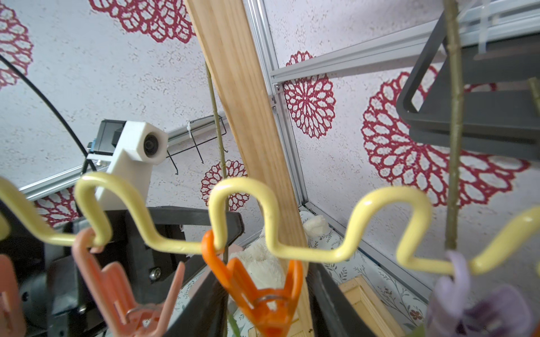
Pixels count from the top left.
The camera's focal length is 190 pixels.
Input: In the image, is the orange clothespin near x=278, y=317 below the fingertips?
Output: yes
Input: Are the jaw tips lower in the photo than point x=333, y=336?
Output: no
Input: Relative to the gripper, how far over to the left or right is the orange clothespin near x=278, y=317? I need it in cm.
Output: 0.4 right
